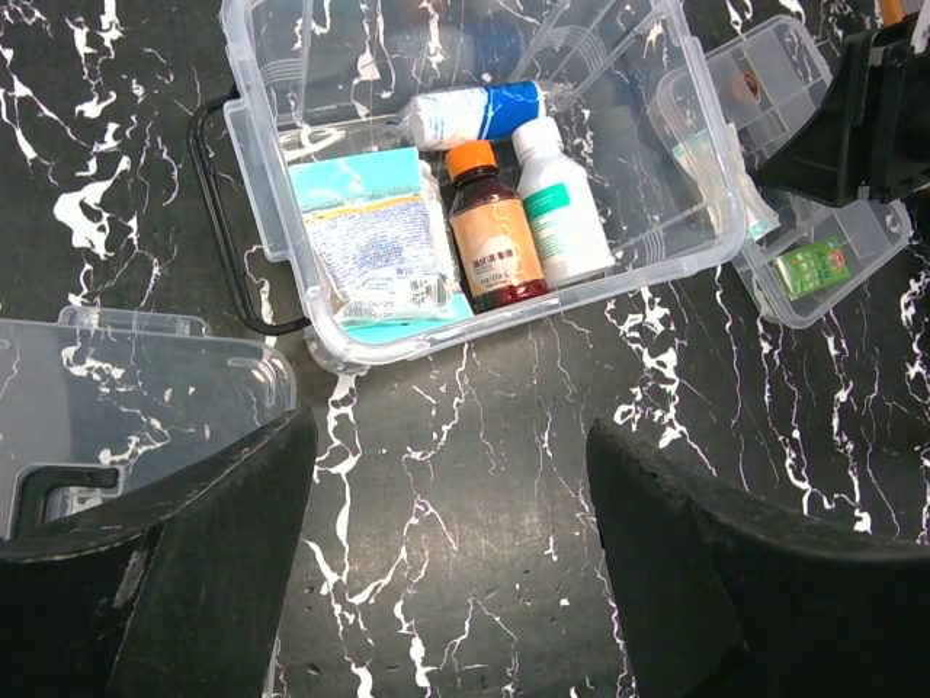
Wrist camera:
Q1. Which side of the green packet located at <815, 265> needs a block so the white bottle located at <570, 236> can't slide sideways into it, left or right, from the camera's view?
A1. left

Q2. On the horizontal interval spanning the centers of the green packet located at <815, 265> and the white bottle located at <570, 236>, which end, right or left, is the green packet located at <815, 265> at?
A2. right

